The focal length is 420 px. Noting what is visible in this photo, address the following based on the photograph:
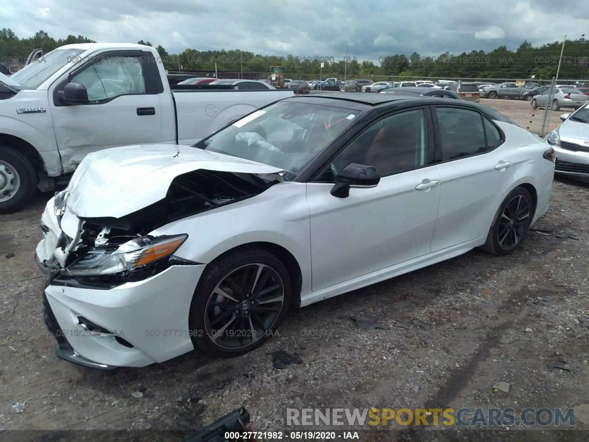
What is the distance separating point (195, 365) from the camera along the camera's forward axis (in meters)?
2.74

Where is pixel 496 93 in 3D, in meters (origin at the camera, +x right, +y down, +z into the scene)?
(19.01, -12.04, 39.78)

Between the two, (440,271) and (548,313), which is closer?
(548,313)

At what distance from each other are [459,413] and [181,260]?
5.95 feet

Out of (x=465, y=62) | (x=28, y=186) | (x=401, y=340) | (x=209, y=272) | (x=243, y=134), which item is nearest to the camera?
(x=209, y=272)

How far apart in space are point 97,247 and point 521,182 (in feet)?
12.8

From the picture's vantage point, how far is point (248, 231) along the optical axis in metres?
2.55

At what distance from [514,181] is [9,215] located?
580 cm

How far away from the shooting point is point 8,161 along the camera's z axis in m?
5.10

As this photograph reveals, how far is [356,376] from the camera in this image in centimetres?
268

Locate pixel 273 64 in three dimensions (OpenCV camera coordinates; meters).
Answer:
(-2.97, -22.48, 60.56)

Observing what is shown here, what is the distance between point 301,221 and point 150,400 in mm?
1403

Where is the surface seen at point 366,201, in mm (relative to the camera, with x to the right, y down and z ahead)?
(526, -140, 3072)

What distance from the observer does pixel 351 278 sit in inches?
126

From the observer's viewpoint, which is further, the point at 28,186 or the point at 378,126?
the point at 28,186

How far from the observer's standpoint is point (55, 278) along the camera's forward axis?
7.86ft

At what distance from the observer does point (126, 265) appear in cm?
226

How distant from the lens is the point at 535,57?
45375 millimetres

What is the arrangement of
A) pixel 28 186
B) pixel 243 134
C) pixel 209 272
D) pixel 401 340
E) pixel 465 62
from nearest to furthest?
pixel 209 272
pixel 401 340
pixel 243 134
pixel 28 186
pixel 465 62

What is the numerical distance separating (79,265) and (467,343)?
2.64 metres

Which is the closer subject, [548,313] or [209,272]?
[209,272]

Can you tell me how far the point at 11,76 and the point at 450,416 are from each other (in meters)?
6.90

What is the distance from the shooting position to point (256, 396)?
2492 millimetres
